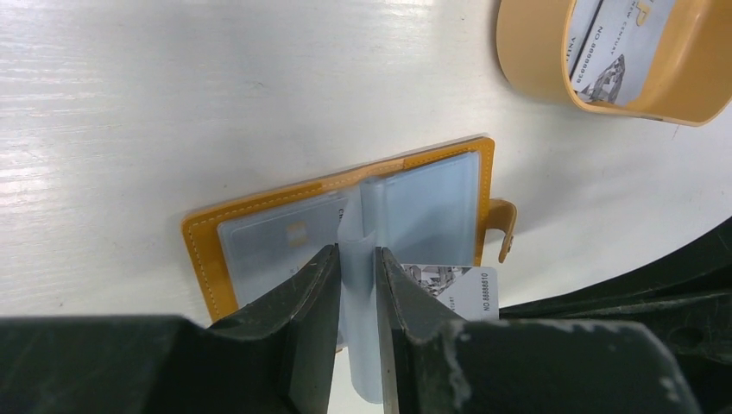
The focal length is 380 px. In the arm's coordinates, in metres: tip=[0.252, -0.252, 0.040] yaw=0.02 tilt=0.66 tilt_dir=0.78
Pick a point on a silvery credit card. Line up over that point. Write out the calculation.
Silvery credit card: pixel (623, 36)
Spot straight below the gripper: (330, 222)
Offset right in the image ≈ 0.143 m
Offset up in the image ≈ 0.077 m
Image right, in the arm's axes = (cos(yaw), sin(yaw)) = (cos(0.02), sin(0.02)) = (1.000, 0.020)
Image up, in the arm's axes = (-sin(yaw), cos(yaw)) = (-0.020, 1.000)
Move = offset right × image right + offset up × image up = 0.143 × (1.000, 0.020) + 0.077 × (-0.020, 1.000) = (0.141, 0.080) m
Goal = tip + move = (0.252, -0.252) + (0.141, 0.080) = (0.393, -0.172) m
Length of the move = √(0.141² + 0.080²) = 0.162 m
Lined up before the move (within 0.02 m)? 0.162 ≥ 0.02, so no
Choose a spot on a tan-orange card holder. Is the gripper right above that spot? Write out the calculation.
Tan-orange card holder: pixel (496, 210)
Spot straight below the gripper: (330, 222)
Offset right in the image ≈ 0.109 m
Offset up in the image ≈ -0.020 m, ignoring height (the point only appears above the landing spot because of the viewpoint)
Image right, in the arm's axes = (cos(yaw), sin(yaw)) = (cos(0.02), sin(0.02)) = (1.000, 0.020)
Image up, in the arm's axes = (-sin(yaw), cos(yaw)) = (-0.020, 1.000)
Move = offset right × image right + offset up × image up = 0.109 × (1.000, 0.020) + (-0.020) × (-0.020, 1.000) = (0.109, -0.018) m
Goal = tip + move = (0.252, -0.252) + (0.109, -0.018) = (0.361, -0.270) m
Length of the move = √(0.109² + (-0.018)²) = 0.110 m
Lined up (within 0.02 m)? 0.110 ≥ 0.02, so no
